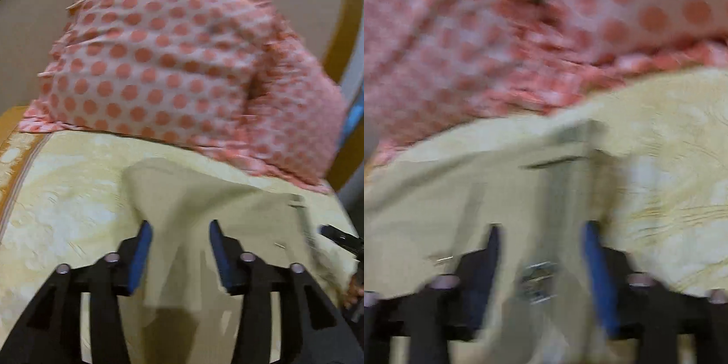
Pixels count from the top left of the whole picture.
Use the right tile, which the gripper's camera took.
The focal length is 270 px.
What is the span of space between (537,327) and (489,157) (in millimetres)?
152

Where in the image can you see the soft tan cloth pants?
(464, 210)

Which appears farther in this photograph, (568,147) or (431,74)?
(431,74)

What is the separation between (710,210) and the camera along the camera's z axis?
0.142 meters

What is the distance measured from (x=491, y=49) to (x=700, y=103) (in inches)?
10.40

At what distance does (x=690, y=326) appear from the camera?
6.8 centimetres

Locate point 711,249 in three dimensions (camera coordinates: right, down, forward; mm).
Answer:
(93, 39, 128)

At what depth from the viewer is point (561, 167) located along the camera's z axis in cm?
18.5

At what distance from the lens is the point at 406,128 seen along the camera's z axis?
0.454m

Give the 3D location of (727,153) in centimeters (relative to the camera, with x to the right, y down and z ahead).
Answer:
(12.4, -1.8, 15.5)

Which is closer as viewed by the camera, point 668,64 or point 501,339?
point 501,339

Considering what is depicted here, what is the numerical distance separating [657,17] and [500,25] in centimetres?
20.1

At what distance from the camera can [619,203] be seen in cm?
17.9

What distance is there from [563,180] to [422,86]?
32.2cm

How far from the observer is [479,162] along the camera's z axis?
239 mm

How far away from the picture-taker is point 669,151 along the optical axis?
0.600 ft

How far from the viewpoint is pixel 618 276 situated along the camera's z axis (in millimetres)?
86

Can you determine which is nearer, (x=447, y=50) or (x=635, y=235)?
(x=635, y=235)
